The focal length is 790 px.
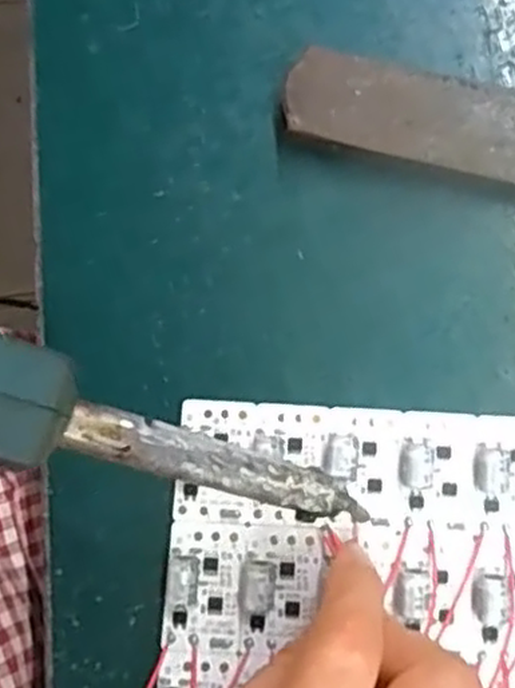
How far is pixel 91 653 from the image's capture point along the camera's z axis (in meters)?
0.285

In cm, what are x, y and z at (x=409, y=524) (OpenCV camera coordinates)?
(5.2, 5.9, 27.6)

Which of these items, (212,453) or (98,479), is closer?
(212,453)

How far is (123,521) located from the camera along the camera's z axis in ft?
0.934

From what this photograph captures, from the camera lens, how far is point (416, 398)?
277 millimetres

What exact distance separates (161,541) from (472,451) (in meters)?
0.109

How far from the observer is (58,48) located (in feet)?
0.959

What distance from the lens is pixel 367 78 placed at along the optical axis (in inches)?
10.48

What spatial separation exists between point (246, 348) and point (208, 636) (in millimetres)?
94

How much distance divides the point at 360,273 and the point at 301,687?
131 mm

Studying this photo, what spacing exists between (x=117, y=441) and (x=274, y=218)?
0.364 feet

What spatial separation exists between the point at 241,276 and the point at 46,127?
3.59 inches

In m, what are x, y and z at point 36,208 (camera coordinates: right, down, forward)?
(-0.079, -0.051, 0.294)

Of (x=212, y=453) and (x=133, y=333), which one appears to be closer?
(x=212, y=453)

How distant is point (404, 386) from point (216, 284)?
0.075 meters

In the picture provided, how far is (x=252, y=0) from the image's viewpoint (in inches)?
11.27

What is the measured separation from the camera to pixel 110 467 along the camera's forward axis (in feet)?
0.933

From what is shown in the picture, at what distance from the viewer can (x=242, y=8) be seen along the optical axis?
287 mm

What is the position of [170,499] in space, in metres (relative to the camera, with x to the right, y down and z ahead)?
(-0.028, 0.051, 0.283)

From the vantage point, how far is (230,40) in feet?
0.942
